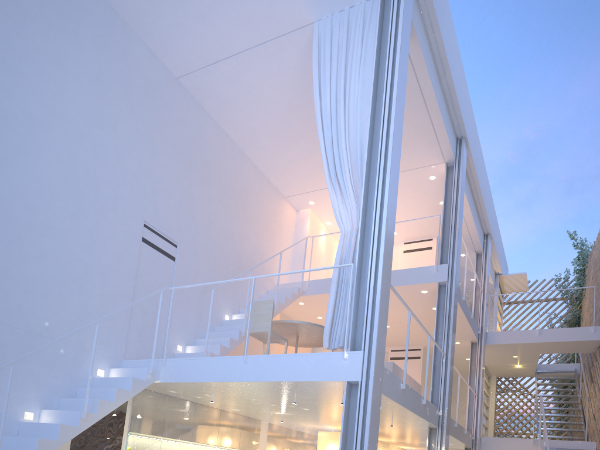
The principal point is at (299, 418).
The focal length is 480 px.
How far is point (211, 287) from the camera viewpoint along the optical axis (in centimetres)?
429

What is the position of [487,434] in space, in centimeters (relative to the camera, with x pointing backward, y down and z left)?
(-753, 24, -293)

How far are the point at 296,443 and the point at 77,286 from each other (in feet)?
10.4

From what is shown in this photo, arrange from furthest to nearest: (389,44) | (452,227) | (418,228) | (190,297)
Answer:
(418,228) > (452,227) > (190,297) > (389,44)

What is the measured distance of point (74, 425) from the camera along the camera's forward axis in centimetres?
275

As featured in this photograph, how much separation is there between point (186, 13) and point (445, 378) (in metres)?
3.30

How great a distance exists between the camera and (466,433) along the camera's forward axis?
540cm

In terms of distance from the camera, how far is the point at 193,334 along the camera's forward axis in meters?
4.10

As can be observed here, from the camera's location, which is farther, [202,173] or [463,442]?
[463,442]

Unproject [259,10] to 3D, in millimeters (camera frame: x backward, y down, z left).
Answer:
(-3206, -2717, 271)

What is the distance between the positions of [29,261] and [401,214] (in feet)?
13.2

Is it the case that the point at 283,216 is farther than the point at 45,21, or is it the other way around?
the point at 283,216

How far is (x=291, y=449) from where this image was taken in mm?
5629

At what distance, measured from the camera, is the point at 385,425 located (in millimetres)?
4365

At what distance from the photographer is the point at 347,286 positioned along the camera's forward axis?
2817 millimetres

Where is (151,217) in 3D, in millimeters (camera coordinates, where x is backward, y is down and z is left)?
(-3648, -1522, 1124)

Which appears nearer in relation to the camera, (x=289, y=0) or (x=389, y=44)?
(x=389, y=44)

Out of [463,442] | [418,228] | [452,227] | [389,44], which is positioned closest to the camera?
[389,44]

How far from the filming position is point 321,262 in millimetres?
5794

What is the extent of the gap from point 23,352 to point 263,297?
8.61 ft

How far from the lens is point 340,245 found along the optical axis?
287cm

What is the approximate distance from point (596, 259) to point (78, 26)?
6.15 meters

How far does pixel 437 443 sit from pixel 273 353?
6.70 feet
